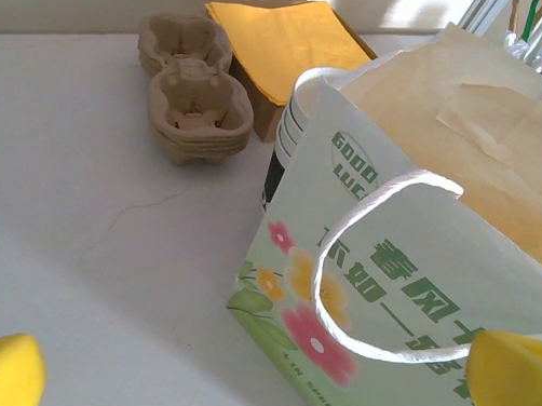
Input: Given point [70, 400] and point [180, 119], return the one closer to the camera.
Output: Point [70, 400]
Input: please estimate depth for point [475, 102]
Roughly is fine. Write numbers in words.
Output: Twenty-six centimetres
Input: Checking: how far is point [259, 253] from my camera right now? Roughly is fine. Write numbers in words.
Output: Twenty-nine centimetres
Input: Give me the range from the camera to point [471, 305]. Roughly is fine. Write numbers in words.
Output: Eighteen centimetres
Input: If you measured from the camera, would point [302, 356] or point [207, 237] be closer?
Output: Point [302, 356]
